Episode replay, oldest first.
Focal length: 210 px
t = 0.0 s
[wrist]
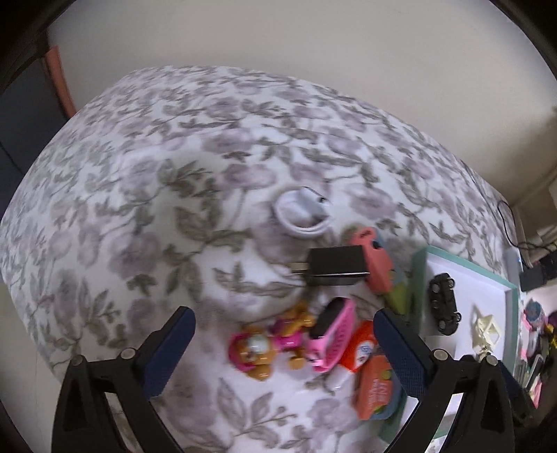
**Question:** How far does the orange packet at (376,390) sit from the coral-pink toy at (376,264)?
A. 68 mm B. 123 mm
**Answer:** B

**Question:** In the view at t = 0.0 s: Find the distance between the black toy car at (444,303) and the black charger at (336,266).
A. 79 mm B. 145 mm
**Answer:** B

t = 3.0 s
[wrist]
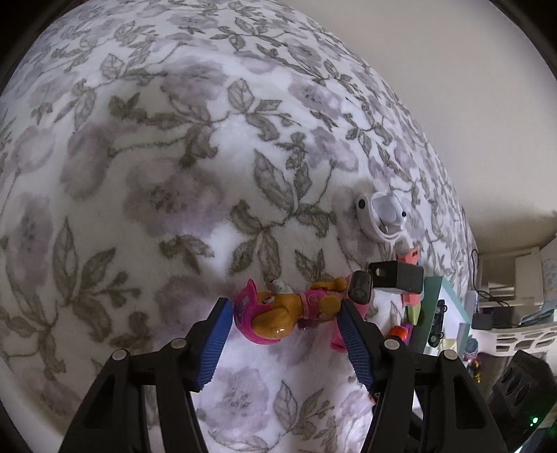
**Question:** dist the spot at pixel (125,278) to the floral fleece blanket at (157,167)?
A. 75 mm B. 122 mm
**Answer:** A

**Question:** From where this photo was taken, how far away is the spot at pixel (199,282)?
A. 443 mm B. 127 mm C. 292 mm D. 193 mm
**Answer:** B

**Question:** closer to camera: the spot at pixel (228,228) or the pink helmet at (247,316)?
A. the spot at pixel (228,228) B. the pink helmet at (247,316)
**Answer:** B

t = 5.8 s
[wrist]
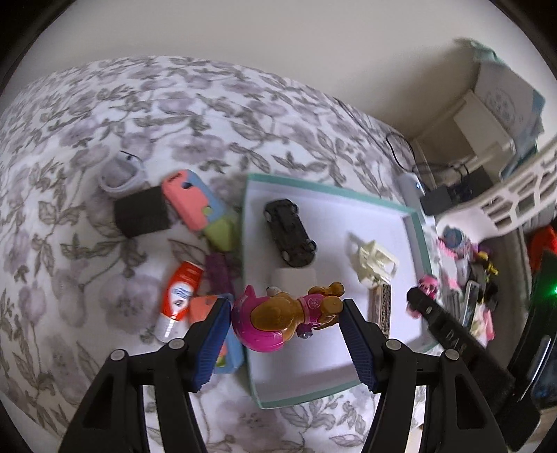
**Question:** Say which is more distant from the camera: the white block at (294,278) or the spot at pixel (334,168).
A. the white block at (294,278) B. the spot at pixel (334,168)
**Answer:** B

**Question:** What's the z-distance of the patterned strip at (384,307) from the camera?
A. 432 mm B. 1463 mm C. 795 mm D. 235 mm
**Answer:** D

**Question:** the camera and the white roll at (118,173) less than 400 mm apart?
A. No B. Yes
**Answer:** B

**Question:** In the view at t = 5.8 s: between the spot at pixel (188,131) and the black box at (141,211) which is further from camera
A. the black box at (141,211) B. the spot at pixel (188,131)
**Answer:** B

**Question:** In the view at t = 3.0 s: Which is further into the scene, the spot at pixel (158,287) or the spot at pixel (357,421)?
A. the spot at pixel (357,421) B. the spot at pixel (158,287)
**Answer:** A

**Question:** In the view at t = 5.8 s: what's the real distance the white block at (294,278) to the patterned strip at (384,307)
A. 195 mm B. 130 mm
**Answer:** B

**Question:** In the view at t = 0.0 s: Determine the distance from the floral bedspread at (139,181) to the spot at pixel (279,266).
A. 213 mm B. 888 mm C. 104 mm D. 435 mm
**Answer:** A

